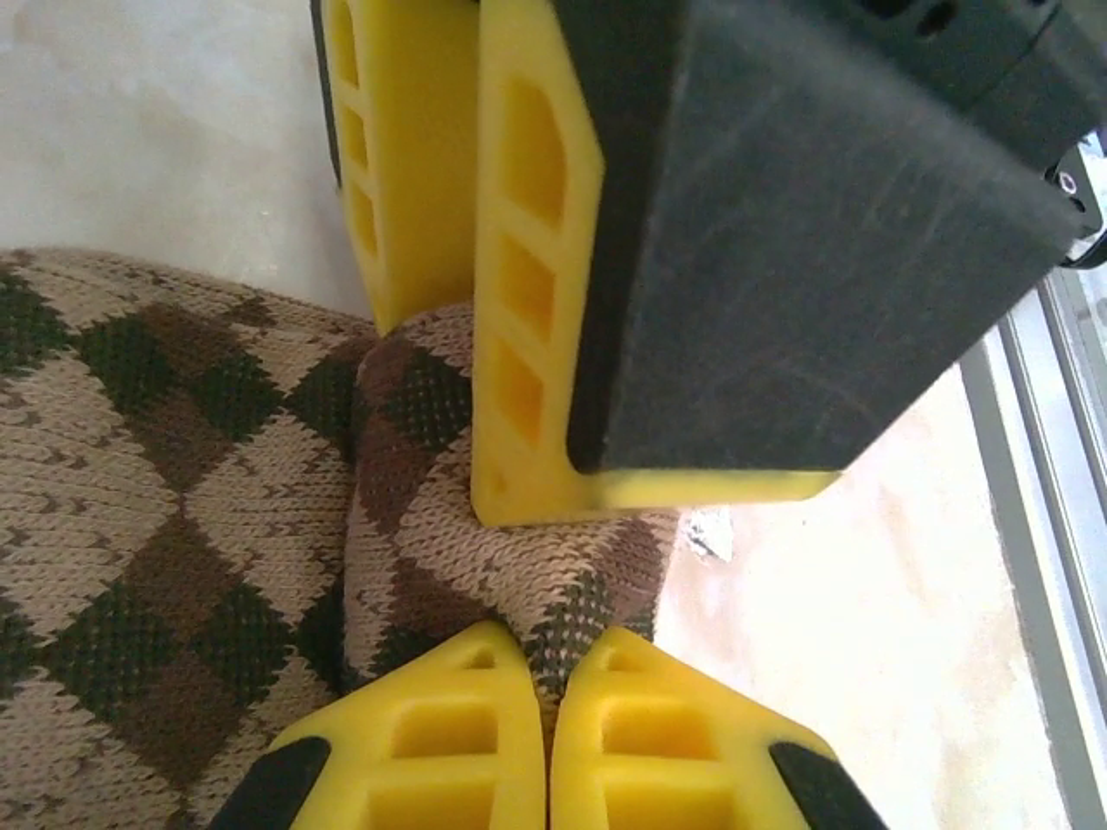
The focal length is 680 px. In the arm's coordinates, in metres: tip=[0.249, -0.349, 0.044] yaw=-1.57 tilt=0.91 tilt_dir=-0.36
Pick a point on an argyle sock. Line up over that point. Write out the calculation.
Argyle sock: at (175, 521)
Spot straight below the gripper: (474, 672)
Error right in the picture ≈ -0.051 m
Error up in the picture ≈ 0.018 m
Picture right, in the arm's axes = (cos(yaw), sin(yaw)) = (cos(-1.57), sin(-1.57)) = (0.001, -1.000)
Picture up, in the arm's axes = (-sin(yaw), cos(yaw)) = (1.000, 0.001)
Move = error right × picture right + error up × picture up = -0.051 × (0.001, -1.000) + 0.018 × (1.000, 0.001) = (0.018, 0.051) m
Target = tip + move = (0.249, -0.349) + (0.018, 0.051) = (0.267, -0.298) m
Length of the move = √(0.018² + 0.051²) = 0.054 m
Lined up before moving (within 0.02 m)? 0.054 ≥ 0.02, so no
